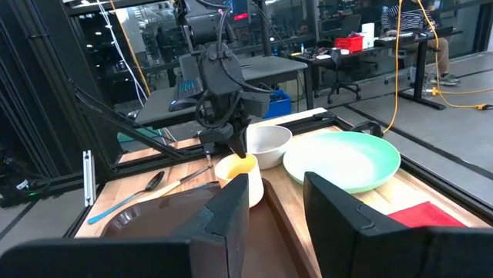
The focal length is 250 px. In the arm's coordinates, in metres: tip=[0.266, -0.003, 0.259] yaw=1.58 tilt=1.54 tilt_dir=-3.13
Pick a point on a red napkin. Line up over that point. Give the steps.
Red napkin: pixel (421, 215)
Spot straight below the gripper: below the picture
Offset right in the picture ≈ 0.222 m
Offset up in the picture ≈ 0.237 m
Picture right, in the arm's axes = (cos(yaw), sin(yaw)) = (cos(1.58), sin(1.58)) = (-0.009, 1.000)
Picture up, in the arm's axes = (-sin(yaw), cos(yaw)) = (-1.000, -0.009)
Move = offset right * picture right + offset up * picture up = 0.222 * (-0.009, 1.000) + 0.237 * (-1.000, -0.009) = (-0.239, 0.220) m
Goal = tip + move = (0.266, -0.003) + (-0.239, 0.220) = (0.027, 0.217) m
Distance to move = sqrt((-0.239)^2 + 0.220^2) = 0.325 m
Lined up to begin with (within 0.02 m)? 0.325 >= 0.02, so no
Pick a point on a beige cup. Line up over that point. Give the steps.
Beige cup: pixel (233, 166)
Spot straight below the gripper: below the picture
Offset right in the picture ≈ -0.086 m
Offset up in the picture ≈ 0.373 m
Picture right, in the arm's axes = (cos(yaw), sin(yaw)) = (cos(1.58), sin(1.58)) = (-0.009, 1.000)
Picture up, in the arm's axes = (-sin(yaw), cos(yaw)) = (-1.000, -0.009)
Move = offset right * picture right + offset up * picture up = -0.086 * (-0.009, 1.000) + 0.373 * (-1.000, -0.009) = (-0.372, -0.089) m
Goal = tip + move = (0.266, -0.003) + (-0.372, -0.089) = (-0.106, -0.092) m
Distance to move = sqrt((-0.372)^2 + (-0.089)^2) = 0.382 m
Lined up to begin with (within 0.02 m)? 0.382 >= 0.02, so no
